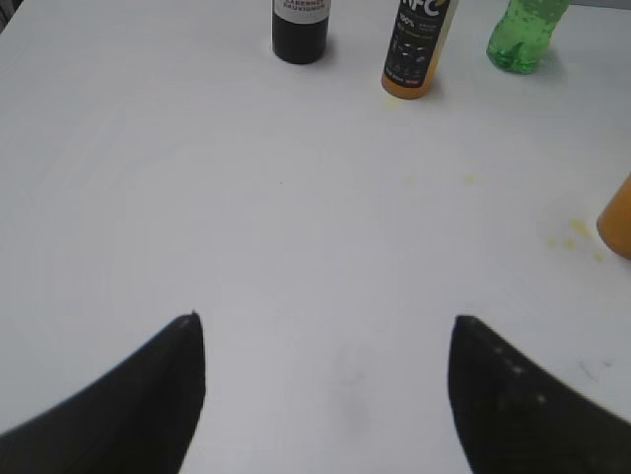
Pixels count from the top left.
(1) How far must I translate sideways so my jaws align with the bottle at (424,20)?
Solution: For the bottle at (424,20): 9.2 centimeters right.
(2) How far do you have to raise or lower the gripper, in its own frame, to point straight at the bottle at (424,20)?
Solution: 8.9 centimeters up relative to the gripper axis.
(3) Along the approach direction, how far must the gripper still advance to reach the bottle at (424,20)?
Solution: Still 38.5 centimeters.
